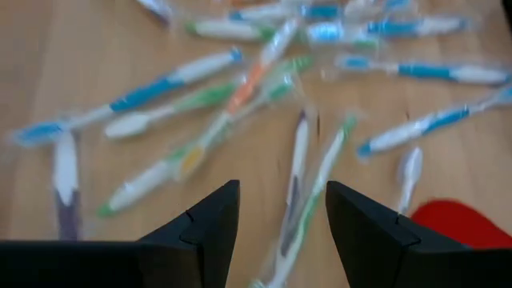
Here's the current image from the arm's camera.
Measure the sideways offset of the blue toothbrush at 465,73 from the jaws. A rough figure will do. 0.19m right.
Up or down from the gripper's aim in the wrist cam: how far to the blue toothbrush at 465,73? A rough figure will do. 0.04m up.
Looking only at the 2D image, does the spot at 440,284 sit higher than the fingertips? No.
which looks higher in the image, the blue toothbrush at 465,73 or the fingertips The blue toothbrush at 465,73.
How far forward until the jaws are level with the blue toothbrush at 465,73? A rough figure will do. About 0.17m.
